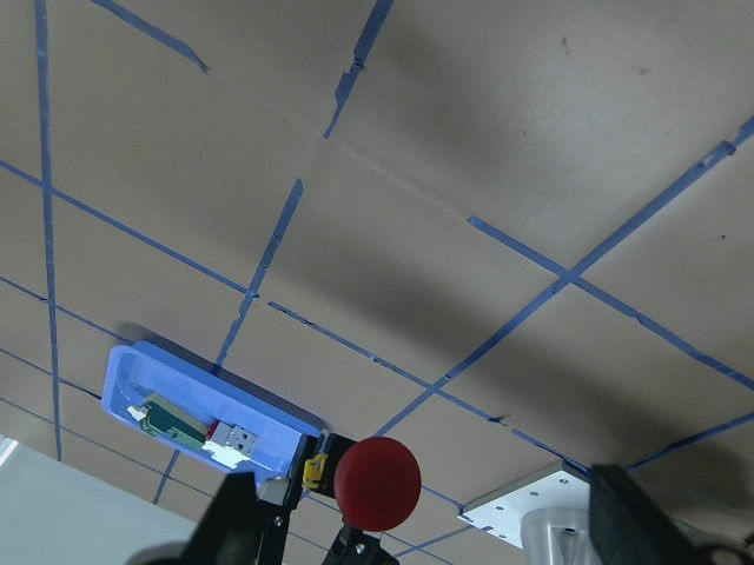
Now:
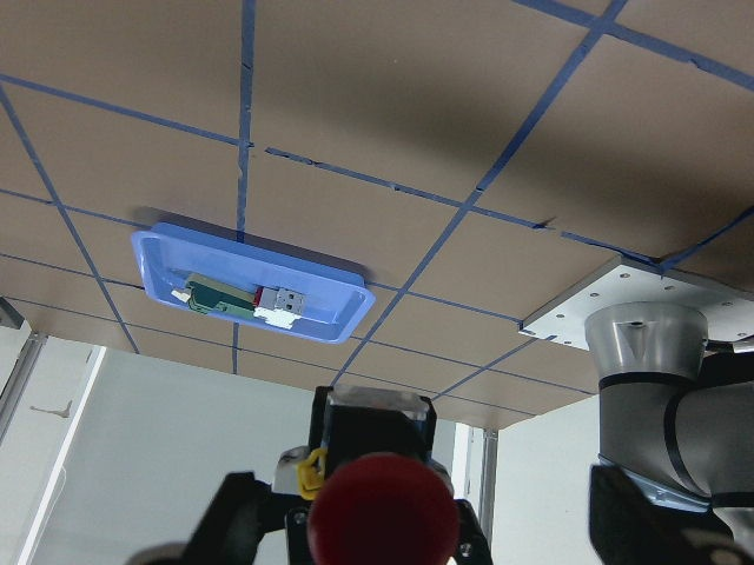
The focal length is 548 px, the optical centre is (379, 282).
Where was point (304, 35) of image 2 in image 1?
[332, 227]
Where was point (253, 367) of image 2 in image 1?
[177, 501]
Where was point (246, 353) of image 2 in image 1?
[176, 484]
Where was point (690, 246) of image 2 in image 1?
[624, 466]
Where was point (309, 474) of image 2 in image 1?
moved
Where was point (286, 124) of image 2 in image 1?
[294, 287]
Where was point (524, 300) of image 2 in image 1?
[468, 486]
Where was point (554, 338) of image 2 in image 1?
[490, 529]
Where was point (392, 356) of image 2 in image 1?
[326, 516]
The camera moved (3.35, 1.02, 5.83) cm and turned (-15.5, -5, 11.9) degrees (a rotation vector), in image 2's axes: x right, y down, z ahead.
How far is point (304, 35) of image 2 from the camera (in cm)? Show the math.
In image 1: (332, 227)
Lens distortion: small
With the camera's turn undone = (332, 227) rotated by (15.5, 5, -11.9) degrees = (351, 78)
Disparity in x = 351 - 304 = 47 px
Pixels from centre = 351 - 379 = -28 px
Depth = (focal length * move right - pixels from centre * move ahead) / disparity = (548 * 3.35 - (-28) * 5.83) / 47 = (1835.8 - (-163.24)) / 47 = 1999.04 / 47 = 42.5 cm
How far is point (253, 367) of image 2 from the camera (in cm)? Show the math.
In image 1: (177, 501)
Lens distortion: small
With the camera's turn undone = (177, 501) rotated by (15.5, 5, -11.9) degrees = (272, 368)
Disparity in x = 272 - 253 = 19 px
Pixels from centre = 272 - 379 = -107 px
Depth = (focal length * move right - pixels from centre * move ahead) / disparity = (548 * 3.35 - (-107) * 5.83) / 19 = (1835.8 - (-623.81)) / 19 = 2459.61 / 19 = 129.5 cm
